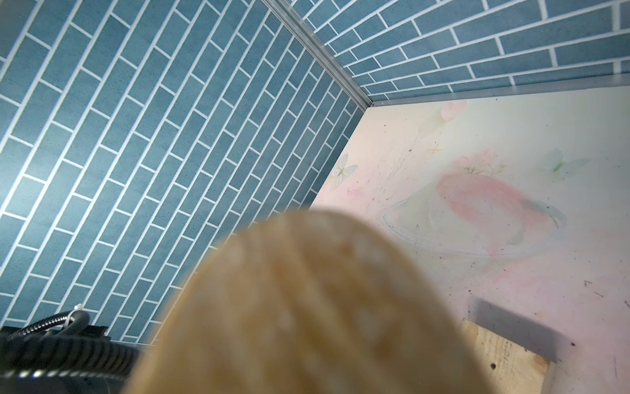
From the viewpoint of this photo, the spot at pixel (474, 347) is 26 centimetres away.
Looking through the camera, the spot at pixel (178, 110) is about 58 centimetres away.
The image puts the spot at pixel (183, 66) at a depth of 57 centimetres.
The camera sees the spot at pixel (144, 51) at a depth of 53 centimetres.
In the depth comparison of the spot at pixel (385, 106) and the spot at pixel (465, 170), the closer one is the spot at pixel (465, 170).
